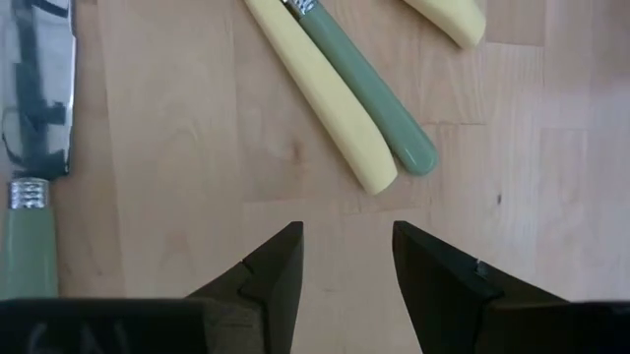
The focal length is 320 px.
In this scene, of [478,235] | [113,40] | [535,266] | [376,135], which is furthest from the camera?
[535,266]

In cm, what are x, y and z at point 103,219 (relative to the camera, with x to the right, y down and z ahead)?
(-7.9, 1.5, 11.7)

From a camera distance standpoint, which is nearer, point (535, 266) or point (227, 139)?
point (227, 139)

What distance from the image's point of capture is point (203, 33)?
12.5 cm

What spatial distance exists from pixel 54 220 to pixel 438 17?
0.187 metres

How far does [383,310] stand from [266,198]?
0.292ft

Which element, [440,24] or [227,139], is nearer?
[227,139]

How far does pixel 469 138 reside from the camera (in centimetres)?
18.2

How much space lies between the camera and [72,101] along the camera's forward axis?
0.363 ft

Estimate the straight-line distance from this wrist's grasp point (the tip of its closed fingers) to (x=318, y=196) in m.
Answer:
0.042

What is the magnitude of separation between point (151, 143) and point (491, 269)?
0.390 feet

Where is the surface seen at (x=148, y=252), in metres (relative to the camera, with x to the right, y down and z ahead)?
(-0.066, 0.029, 0.124)

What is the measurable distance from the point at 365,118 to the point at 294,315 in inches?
3.47

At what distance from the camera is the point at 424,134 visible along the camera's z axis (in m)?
0.163

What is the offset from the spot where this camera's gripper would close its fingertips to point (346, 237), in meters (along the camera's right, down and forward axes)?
(0.005, 0.011, 0.048)

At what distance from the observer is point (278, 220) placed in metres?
0.143

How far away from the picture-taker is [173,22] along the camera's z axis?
0.395 feet

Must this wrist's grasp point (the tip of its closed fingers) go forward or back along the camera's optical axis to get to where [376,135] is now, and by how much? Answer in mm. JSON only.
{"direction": "forward", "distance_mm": 35}

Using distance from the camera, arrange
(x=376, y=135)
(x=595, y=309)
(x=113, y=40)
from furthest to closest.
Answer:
(x=376, y=135) > (x=113, y=40) > (x=595, y=309)

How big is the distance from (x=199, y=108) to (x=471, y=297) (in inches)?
4.44

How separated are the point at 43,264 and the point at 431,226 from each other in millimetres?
172

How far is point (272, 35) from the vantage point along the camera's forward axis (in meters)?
0.128

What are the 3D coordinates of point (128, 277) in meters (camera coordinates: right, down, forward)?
(-0.072, 0.038, 0.122)

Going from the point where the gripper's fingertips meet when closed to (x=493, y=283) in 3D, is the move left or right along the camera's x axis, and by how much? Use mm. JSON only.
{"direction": "right", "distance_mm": 25}

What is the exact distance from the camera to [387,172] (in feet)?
0.487

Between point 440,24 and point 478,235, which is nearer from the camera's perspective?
point 440,24

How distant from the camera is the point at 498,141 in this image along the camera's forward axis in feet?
0.625
